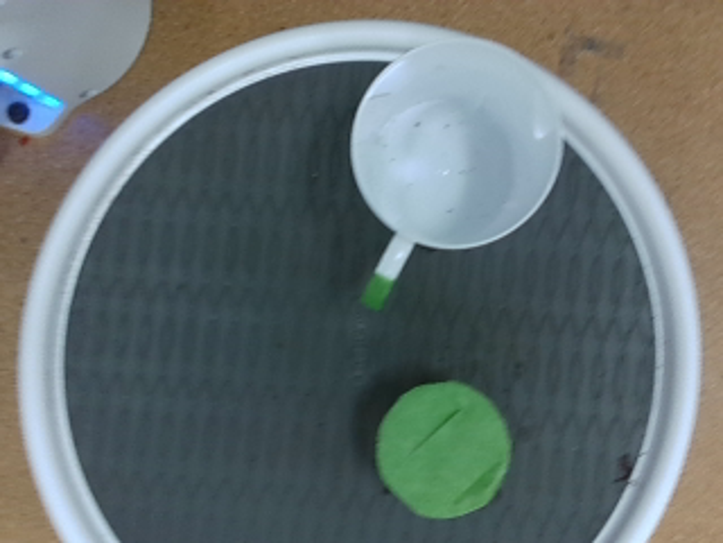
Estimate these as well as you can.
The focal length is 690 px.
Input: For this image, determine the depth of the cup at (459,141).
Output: Somewhere near 308 mm.
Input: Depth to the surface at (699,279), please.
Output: Around 491 mm.
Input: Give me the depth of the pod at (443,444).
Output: Depth: 276 mm.
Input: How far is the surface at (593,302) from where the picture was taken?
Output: Roughly 318 mm from the viewpoint.
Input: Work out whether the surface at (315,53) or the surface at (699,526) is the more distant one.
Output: The surface at (699,526), by depth.
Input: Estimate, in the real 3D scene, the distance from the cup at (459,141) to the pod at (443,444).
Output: 131 mm
